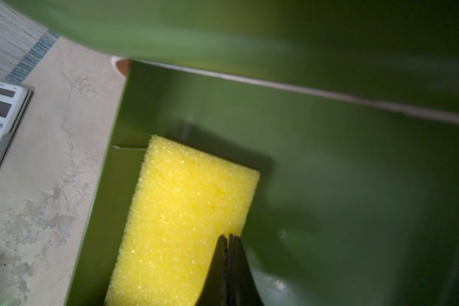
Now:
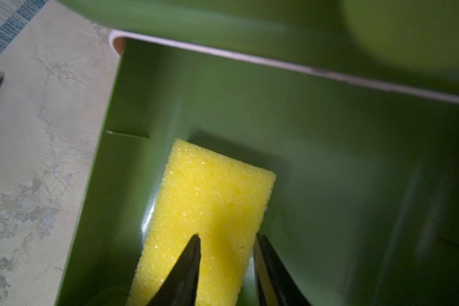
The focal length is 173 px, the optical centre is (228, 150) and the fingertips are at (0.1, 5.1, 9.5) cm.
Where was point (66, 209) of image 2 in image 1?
[81, 219]
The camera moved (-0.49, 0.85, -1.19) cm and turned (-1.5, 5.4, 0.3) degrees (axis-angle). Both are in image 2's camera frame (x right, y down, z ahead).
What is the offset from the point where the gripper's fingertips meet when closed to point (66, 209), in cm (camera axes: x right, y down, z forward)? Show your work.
In image 1: (81, 219)
Lens distortion: small
With the camera's turn undone = (81, 219) rotated by (1.5, -5.4, -0.3) degrees = (53, 221)
Disparity in x = 53 - 66 = -13 px
Pixels from centre = 53 - 228 = -175 px
Depth = (focal length * move right - pixels from centre * move ahead) / disparity = (173 * (-0.49) - (-175) * (-1.19)) / (-13) = (-84.77 - 208.25) / (-13) = -293.02 / (-13) = 22.5 cm
Right of the camera ~ -21.0 cm
Down from the camera ~ 7.2 cm
From the fingertips = (right, down, depth) - fingertips = (-21.0, 7.2, 22.5) - (0.1, 5.1, 9.5) = (-21.1, 2.1, 13.0) cm
Between the fingers? no
